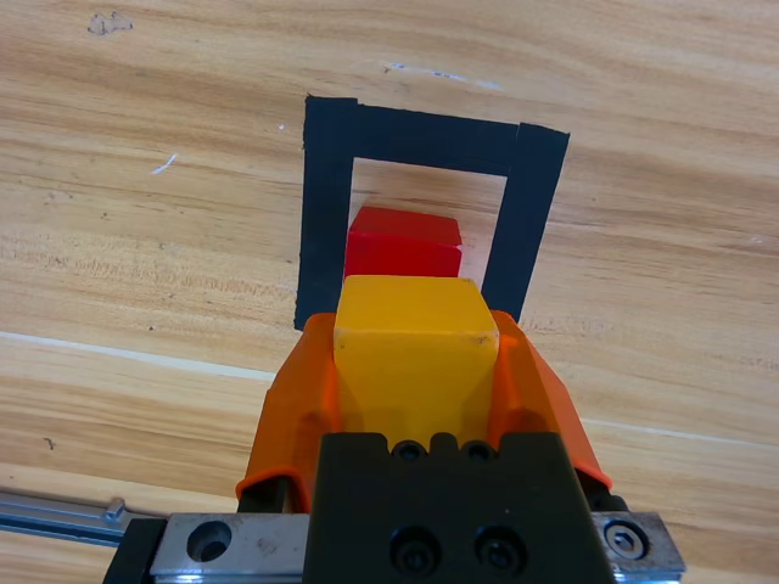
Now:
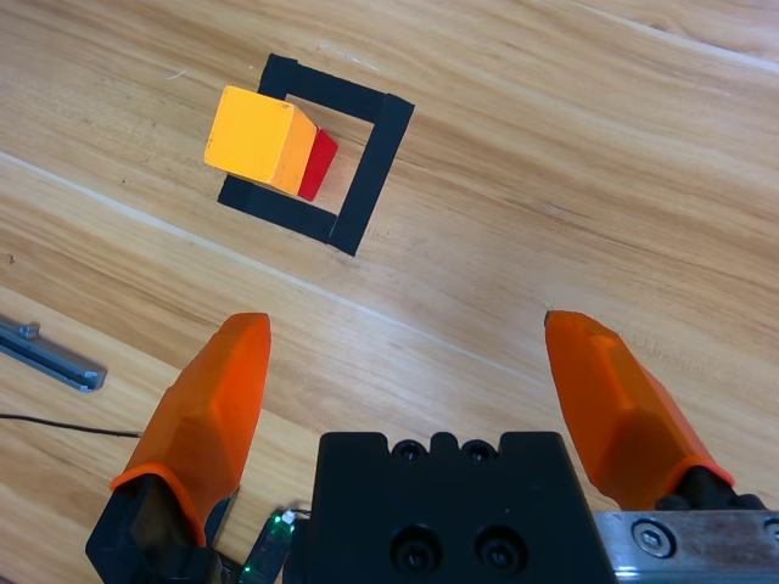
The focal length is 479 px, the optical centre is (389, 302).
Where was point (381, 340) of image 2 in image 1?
hidden
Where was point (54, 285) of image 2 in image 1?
[118, 459]
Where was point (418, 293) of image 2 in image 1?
[601, 383]
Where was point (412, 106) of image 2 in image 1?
[564, 136]
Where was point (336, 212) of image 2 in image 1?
hidden
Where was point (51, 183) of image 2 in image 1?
[52, 349]
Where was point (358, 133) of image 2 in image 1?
[484, 195]
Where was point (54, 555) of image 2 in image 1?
out of view
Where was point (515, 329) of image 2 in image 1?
[734, 397]
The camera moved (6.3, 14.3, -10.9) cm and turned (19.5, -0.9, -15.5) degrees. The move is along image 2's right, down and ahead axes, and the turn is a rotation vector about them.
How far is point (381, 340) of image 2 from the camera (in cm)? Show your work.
Match in image 1: hidden, so can't triangulate
Depth by eye: about 31.1 cm
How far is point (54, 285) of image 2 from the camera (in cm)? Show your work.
Match in image 1: (118, 459)
Lens distortion: small
With the camera's turn undone = (118, 459) rotated by (-19.5, 0.9, 15.5) degrees = (24, 568)
Parallax in y = 568 - 285 = 283 px
Pixels from centre = 568 - 302 = 266 px
Depth = (focal length * move down - pixels from centre * move ahead) / parallax = (479 * 14.3 - 266 * (-10.9)) / 283 = (6849.7 - (-2899.4)) / 283 = 9749.1 / 283 = 34.4 cm
